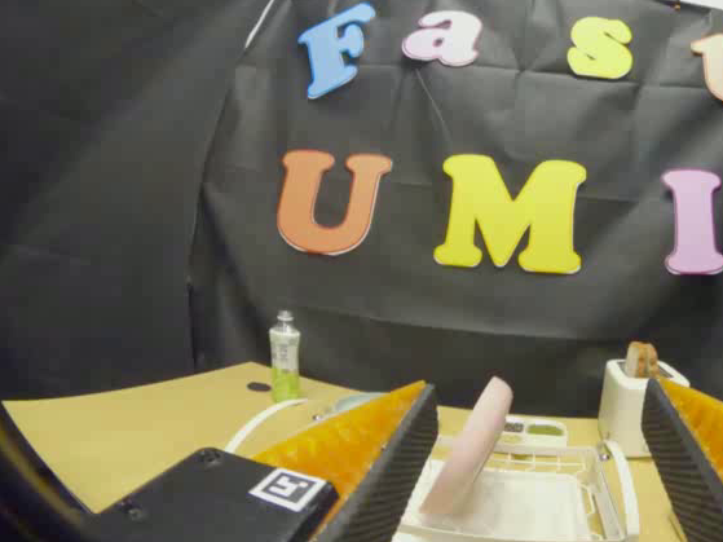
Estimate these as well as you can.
[request] Checking: how far is the white basket located at (539, 507) from the white dish rack located at (600, 524)? Measure in metres.
[reply] 0.077
[request] Could you estimate how far the white dish rack located at (600, 524) is from the camera? Measure in metres.
[reply] 0.337
[request] Looking at this photo, what's the depth of the white basket located at (539, 507)? Measure in metres.
[reply] 0.393
[request] How far back from the lens is the bread slice located at (640, 358)? Measure in metres.
[reply] 0.579
[request] The point at (281, 98): less than 0.86 m from camera? Write 1 for yes and 0 for no.
[reply] 0
[request] How far back from the lens is the small green-tinted bottle located at (285, 356)? Measure in metres.
[reply] 0.776
[request] Who is nearer to the camera, the point at (664, 352) or the point at (351, 135)?
[reply] point at (664, 352)
